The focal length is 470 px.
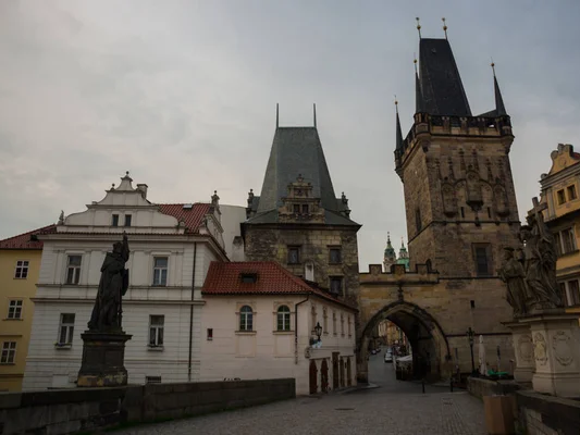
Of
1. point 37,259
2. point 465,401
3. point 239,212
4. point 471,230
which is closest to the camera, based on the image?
point 465,401

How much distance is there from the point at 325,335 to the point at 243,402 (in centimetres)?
1153

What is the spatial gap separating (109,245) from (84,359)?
14.4 meters

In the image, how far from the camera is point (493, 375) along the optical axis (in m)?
13.9

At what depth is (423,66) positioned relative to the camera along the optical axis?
42.8 metres

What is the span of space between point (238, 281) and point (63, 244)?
8.92 metres

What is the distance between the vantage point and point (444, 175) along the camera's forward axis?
120 feet

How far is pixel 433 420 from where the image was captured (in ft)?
35.4

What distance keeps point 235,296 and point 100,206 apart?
8.44 meters

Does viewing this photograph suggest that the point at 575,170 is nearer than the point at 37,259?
Yes

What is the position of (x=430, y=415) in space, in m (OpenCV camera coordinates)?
(3.47, 4.91, 11.61)

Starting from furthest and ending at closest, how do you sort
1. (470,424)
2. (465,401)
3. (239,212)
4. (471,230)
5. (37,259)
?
(239,212) → (471,230) → (37,259) → (465,401) → (470,424)

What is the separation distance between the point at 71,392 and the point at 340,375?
21.3 meters

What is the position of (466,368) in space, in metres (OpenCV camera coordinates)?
(12.06, 10.31, 32.05)

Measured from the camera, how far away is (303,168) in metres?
37.3

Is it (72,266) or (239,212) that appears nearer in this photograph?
(72,266)

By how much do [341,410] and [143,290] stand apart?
1287 cm

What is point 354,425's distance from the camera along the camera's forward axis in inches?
403

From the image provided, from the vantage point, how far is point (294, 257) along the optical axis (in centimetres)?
3244

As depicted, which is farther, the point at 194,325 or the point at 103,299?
the point at 194,325

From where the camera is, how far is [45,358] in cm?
2235

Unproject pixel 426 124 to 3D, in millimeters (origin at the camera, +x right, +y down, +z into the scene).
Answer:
(10831, -7405, 37364)

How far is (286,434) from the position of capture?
907 centimetres
